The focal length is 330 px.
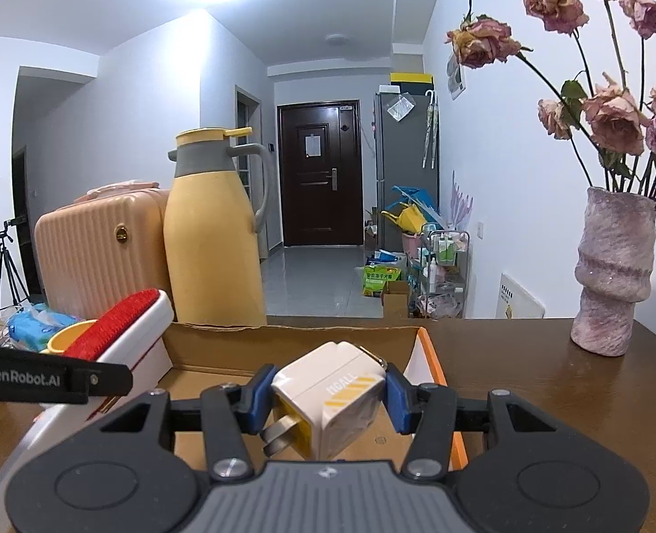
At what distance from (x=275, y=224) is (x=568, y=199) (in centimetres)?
401.4

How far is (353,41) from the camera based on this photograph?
3.244 meters

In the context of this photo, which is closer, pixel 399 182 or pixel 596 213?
pixel 596 213

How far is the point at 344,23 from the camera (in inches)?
109.54

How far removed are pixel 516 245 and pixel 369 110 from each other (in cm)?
362.0

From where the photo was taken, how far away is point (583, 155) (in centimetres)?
67.4

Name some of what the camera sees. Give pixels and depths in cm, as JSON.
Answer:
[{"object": "cream-white plug adapter", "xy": [328, 392], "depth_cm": 11.2}, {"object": "lint brush", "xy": [120, 324], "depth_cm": 17.8}, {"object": "brown table", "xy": [550, 386], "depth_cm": 31.2}]

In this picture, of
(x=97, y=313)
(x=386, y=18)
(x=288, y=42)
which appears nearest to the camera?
(x=97, y=313)

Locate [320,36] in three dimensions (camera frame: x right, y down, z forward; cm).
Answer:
(-8.8, -265.0, 312.2)

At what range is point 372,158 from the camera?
4327mm

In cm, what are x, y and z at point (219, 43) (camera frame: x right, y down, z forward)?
(-105.5, -223.3, 258.7)

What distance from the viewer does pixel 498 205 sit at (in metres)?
1.383

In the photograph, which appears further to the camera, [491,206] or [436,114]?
[436,114]

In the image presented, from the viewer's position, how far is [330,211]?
4581mm

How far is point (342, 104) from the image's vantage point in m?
4.210

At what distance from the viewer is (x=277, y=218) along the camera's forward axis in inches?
181.42

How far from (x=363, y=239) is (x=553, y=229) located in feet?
12.004

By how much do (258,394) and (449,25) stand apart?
8.532ft
